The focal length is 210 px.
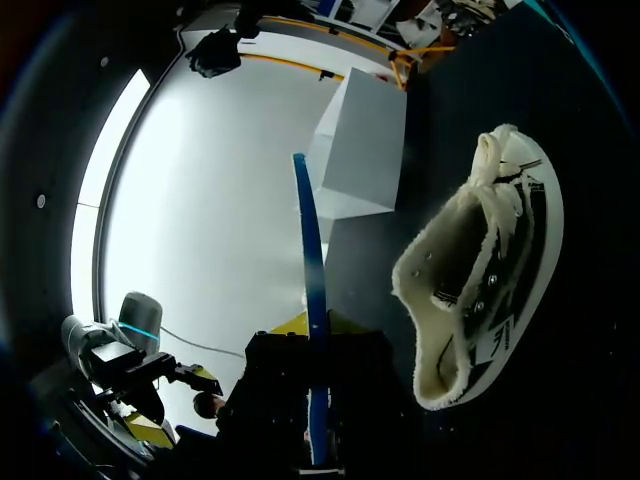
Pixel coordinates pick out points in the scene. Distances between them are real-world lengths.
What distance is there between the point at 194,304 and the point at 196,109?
1.62 meters

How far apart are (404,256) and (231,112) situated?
180.8 centimetres

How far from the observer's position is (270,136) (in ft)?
4.87

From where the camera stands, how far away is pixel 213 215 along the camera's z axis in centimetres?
141.5

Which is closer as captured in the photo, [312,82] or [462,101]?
[462,101]

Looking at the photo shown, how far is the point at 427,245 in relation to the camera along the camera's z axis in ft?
0.49

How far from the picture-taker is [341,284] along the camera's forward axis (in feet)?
1.74

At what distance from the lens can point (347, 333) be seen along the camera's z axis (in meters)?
0.09

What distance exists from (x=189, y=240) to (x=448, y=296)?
65.16 inches

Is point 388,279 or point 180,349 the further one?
point 180,349

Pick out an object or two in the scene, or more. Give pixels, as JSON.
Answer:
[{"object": "insole", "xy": [311, 250]}]

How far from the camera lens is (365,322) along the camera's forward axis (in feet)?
1.21

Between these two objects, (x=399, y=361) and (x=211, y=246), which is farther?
(x=211, y=246)

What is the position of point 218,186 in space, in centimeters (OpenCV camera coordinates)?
(-76.7, -38.2, 141.6)

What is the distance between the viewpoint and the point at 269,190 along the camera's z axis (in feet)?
4.93

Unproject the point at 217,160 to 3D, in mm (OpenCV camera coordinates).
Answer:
(-794, -591, 1403)

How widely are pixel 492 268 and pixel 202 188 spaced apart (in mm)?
1679

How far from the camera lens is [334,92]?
155.6 cm
